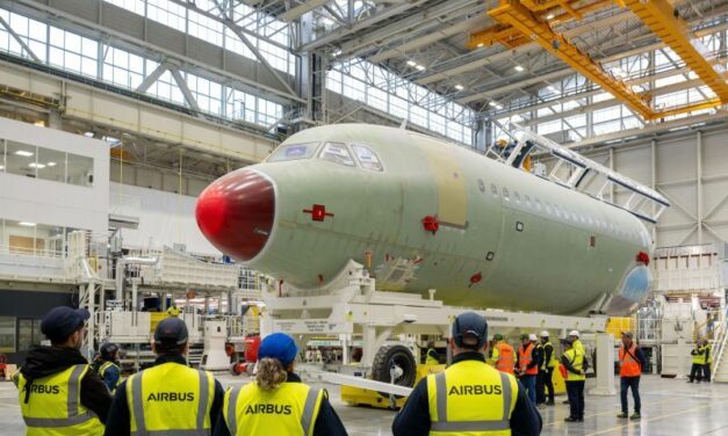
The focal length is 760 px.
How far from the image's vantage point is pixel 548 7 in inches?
1100

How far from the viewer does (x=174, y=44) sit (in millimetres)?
36406

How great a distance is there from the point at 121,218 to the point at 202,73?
8.20 meters

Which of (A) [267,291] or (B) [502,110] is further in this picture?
(B) [502,110]

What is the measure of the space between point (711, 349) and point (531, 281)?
13.0 metres

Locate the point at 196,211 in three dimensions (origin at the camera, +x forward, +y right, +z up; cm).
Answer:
(1228, -269, 10)

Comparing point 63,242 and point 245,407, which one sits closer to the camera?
point 245,407

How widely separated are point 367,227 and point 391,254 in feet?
2.76

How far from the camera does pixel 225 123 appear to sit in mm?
38062

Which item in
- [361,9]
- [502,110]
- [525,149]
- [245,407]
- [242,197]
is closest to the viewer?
[245,407]

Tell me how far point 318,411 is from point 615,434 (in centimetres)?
964

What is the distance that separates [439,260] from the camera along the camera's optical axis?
14.2 m

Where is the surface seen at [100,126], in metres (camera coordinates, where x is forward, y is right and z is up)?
(34.28, -11.85, 4.10)

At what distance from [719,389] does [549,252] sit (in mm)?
9113

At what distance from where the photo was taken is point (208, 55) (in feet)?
124

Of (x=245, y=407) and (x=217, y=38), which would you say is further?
(x=217, y=38)

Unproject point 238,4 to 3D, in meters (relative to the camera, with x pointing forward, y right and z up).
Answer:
(38.16, -6.28, 10.72)

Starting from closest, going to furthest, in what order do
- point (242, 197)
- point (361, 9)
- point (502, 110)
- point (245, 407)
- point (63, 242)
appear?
point (245, 407), point (242, 197), point (63, 242), point (361, 9), point (502, 110)

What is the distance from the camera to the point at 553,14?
2962 cm

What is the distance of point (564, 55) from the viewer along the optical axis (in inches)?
1276

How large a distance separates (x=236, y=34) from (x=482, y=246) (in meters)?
26.1

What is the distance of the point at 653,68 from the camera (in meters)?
39.7

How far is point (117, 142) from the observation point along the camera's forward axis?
37594mm
